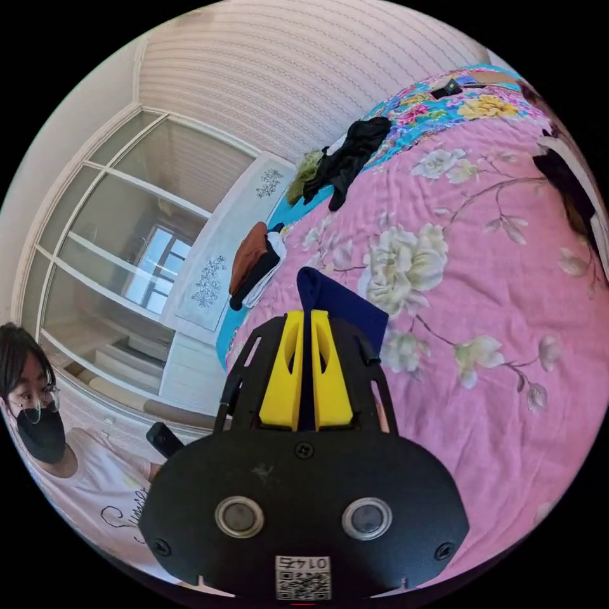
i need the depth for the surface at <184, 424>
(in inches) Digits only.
50.8
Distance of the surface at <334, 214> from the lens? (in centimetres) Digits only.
48.6
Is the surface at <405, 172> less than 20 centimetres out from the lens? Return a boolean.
False
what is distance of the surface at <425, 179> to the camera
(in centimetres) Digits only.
23.2
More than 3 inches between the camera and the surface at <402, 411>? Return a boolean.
True
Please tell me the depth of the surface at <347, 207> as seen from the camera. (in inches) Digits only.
17.1
